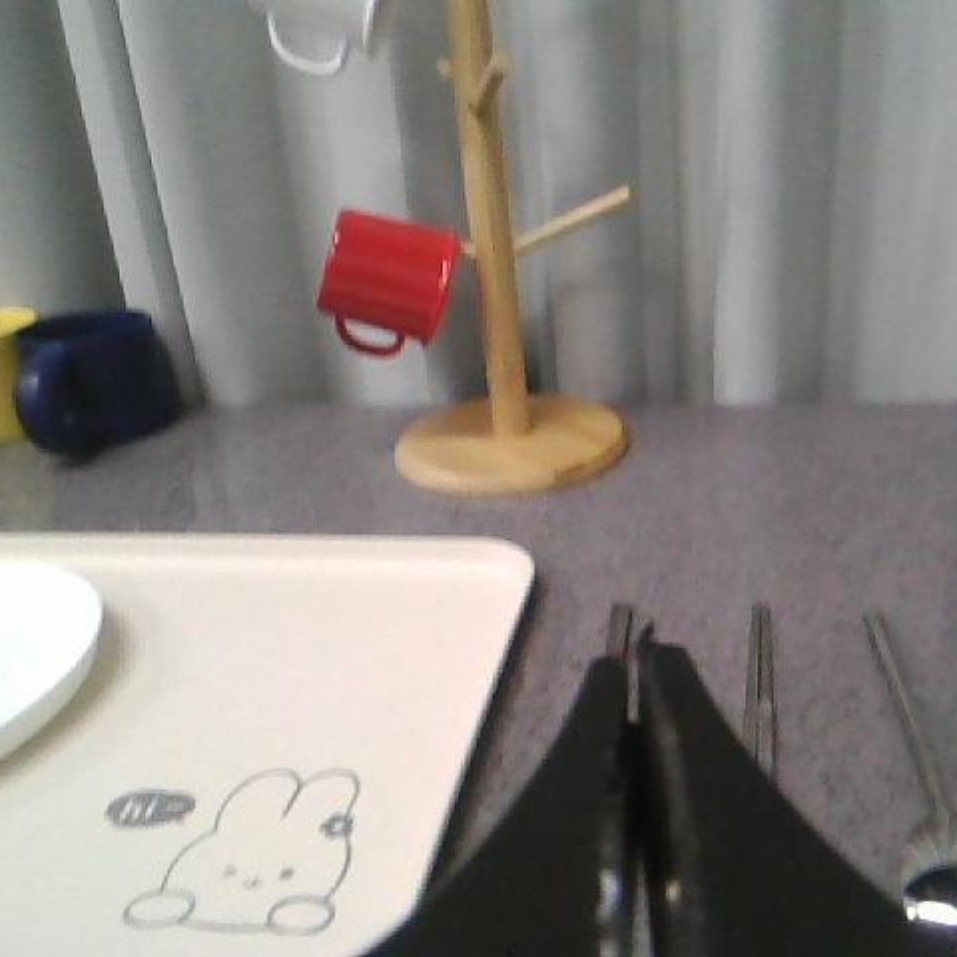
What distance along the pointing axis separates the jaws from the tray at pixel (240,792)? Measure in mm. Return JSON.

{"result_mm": 196}

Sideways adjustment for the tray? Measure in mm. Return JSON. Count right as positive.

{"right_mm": -144}

